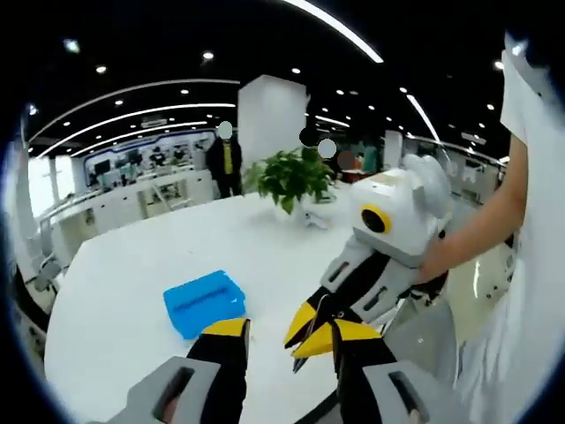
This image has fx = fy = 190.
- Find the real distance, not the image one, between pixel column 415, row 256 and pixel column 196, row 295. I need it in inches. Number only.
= 17.7
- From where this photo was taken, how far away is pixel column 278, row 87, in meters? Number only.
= 2.680
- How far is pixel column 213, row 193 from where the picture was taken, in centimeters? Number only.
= 257.6
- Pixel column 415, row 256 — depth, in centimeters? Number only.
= 11.5
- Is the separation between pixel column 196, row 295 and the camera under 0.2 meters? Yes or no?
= no
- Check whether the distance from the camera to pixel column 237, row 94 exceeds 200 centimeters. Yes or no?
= yes
